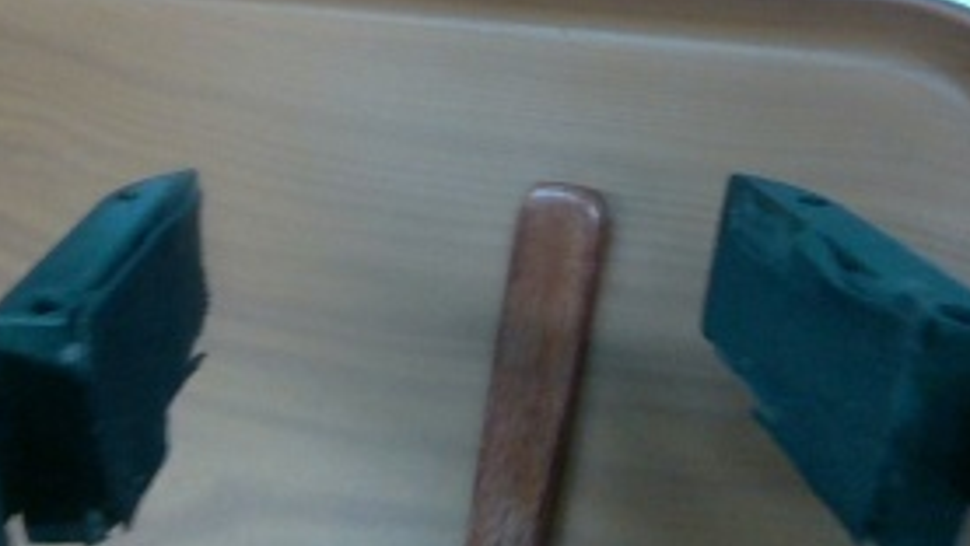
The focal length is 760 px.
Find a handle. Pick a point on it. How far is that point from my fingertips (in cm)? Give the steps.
Where the fingertips would meet: at (440, 232), depth: about 11.2 cm
Handle: at (534, 383), depth: about 13.8 cm
Ahead = object depth - fingertip depth = 13.8 - 11.2 = 2.6 cm
Right of the fingertips: about 1.9 cm
Down from the fingertips: about 2.9 cm
Distance = sqrt(ahead^2 + right^2 + down^2) = sqrt(2.6^2 + 1.9^2 + 2.9^2) = 4.3 cm
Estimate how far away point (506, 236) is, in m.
0.15
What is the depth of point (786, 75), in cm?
14.3
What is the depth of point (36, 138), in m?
0.21
